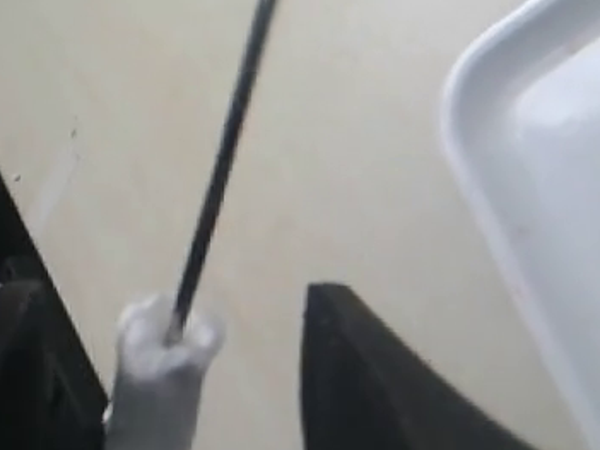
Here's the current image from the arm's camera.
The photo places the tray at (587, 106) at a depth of 25.2 cm.
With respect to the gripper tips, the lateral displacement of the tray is 12.3 cm to the right.
